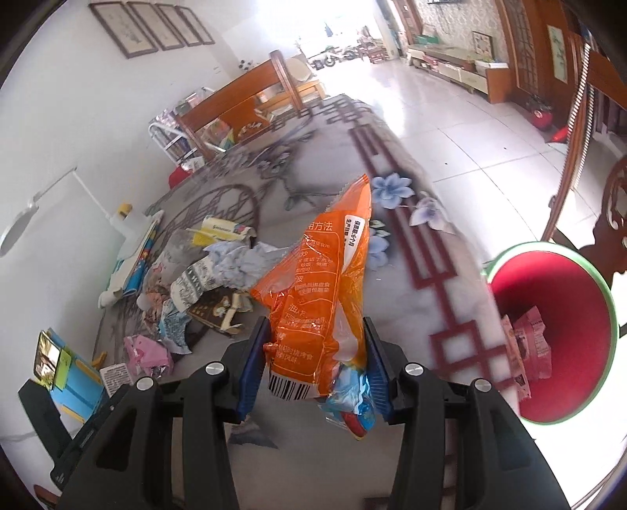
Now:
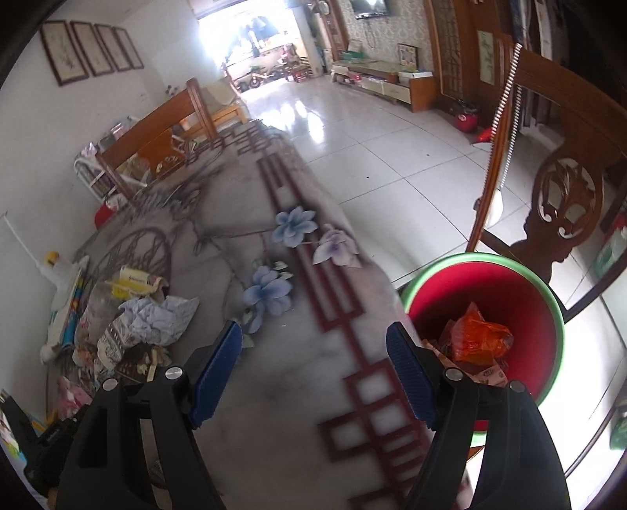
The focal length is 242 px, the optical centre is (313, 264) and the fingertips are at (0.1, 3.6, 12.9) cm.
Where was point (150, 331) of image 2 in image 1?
[237, 273]
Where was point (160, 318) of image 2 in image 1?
[250, 261]
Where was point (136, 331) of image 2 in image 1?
[222, 271]
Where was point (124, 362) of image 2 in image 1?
[199, 304]
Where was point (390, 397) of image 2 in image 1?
[471, 359]
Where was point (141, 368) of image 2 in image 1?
[218, 311]
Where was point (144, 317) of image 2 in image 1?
[233, 259]
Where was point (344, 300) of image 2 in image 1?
[438, 261]
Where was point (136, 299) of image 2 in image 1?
[224, 242]
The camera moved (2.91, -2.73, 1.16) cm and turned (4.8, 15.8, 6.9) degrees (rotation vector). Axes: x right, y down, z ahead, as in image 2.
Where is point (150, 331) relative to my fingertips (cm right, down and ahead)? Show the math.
In image 1: (237, 273)
Lens distortion: too large to triangulate
Estimated depth ≈ 20.4 cm
Right of the camera ≈ -17.2 cm
Down from the camera ≈ 7.0 cm
Offset = (right, down, depth) − fingertips = (-17.2, 7.0, 20.4) − (0.1, 3.6, 12.9) = (-17.3, 3.4, 7.5) cm
Between the fingers? no
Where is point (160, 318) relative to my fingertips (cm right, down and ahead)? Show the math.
In image 1: (250, 261)
Lens distortion: too large to triangulate
Estimated depth ≈ 21.2 cm
Right of the camera ≈ -16.0 cm
Down from the camera ≈ 5.7 cm
Offset = (right, down, depth) − fingertips = (-16.0, 5.7, 21.2) − (0.1, 3.6, 12.9) = (-16.1, 2.1, 8.3) cm
Between the fingers? no
